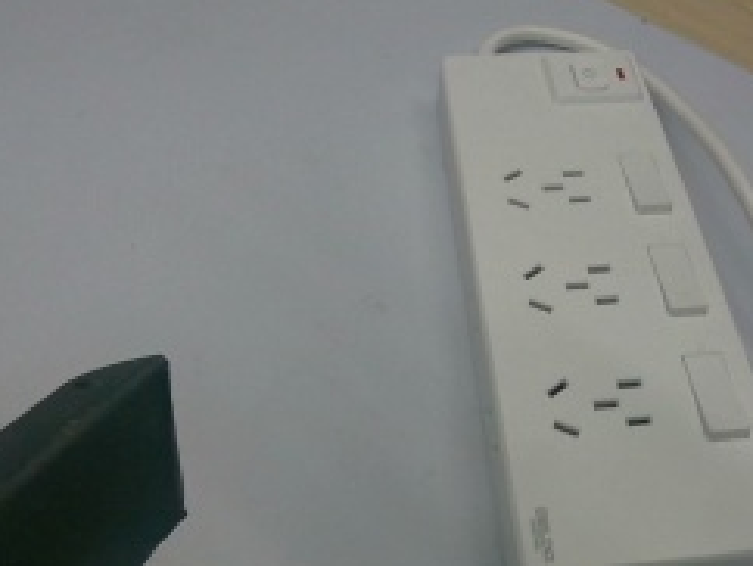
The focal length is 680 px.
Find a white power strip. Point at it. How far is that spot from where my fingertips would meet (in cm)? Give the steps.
Where the fingertips would meet: pixel (494, 374), depth: about 11.2 cm
White power strip: pixel (642, 464), depth: about 20.0 cm
Forward = object depth - fingertip depth = 20.0 - 11.2 = 8.8 cm
Right of the fingertips: about 5.1 cm
Down from the fingertips: about 3.2 cm
Total distance = sqrt(forward^2 + right^2 + down^2) = sqrt(8.8^2 + 5.1^2 + 3.2^2) = 10.7 cm
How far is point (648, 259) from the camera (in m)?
0.24
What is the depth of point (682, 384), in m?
0.21
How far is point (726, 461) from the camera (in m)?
0.20
